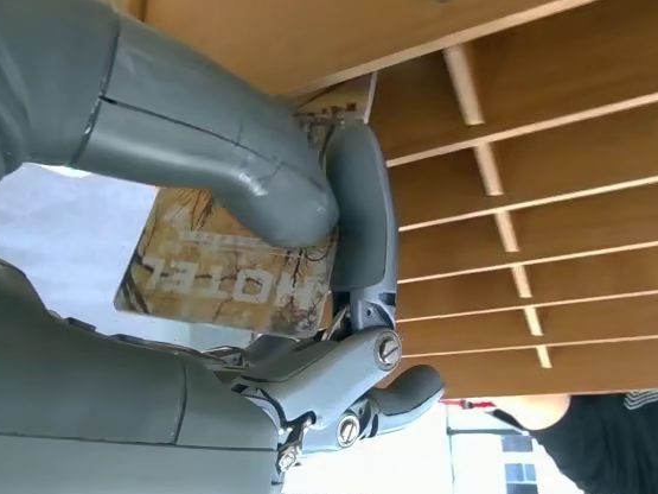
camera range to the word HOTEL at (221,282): 12.4cm
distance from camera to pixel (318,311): 11.7cm
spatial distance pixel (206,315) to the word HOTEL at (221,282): 0.9cm
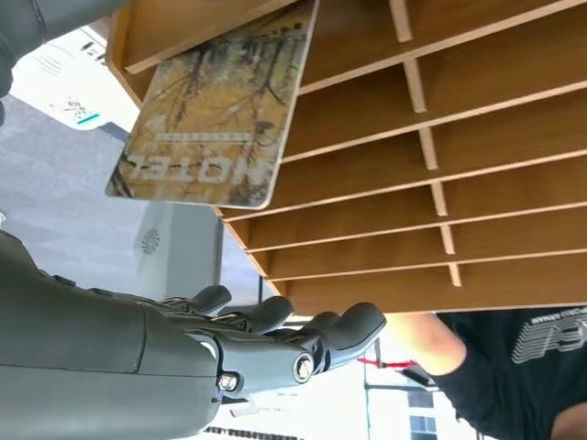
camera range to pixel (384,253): 19.9cm
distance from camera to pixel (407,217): 17.8cm
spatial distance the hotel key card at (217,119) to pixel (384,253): 11.6cm
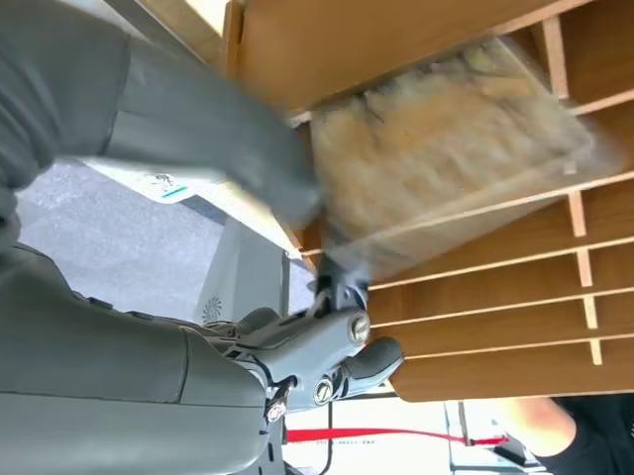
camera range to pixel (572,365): 18.9cm
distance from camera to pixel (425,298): 19.0cm
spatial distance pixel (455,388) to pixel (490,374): 1.9cm
